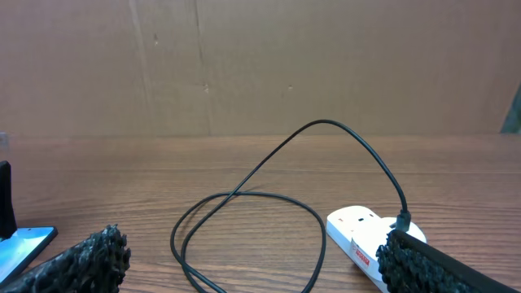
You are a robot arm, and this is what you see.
<question>What's the distance to the phone seen at x=22, y=247 from the camera position?</question>
<answer>33.2 centimetres</answer>
<question>What two moves in the plane at right angles to the fingers would put the TCP in line with the phone seen at x=22, y=247?</question>
<answer>left by 30.0 centimetres, down by 18.5 centimetres</answer>
